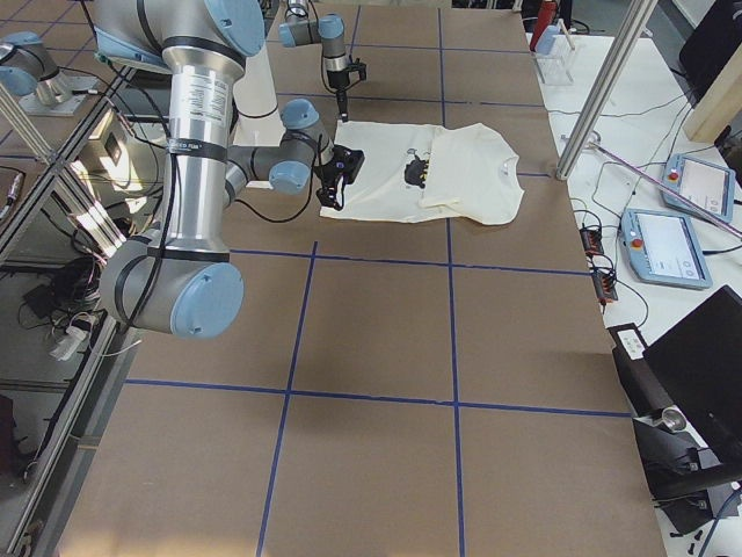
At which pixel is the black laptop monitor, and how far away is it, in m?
(698, 362), 0.864 m
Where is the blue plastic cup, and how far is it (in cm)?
(545, 42), 195.7 cm
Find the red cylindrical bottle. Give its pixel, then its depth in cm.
(547, 16), 197.1 cm
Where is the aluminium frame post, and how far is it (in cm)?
(631, 33), 103.8 cm
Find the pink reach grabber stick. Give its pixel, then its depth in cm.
(724, 223), 142.6 cm
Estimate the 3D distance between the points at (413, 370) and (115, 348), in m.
1.551
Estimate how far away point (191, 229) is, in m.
0.612
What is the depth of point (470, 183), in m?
1.421
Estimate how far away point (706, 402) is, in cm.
87.8
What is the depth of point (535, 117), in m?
1.626
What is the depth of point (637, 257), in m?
1.339
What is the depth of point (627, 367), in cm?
109.7
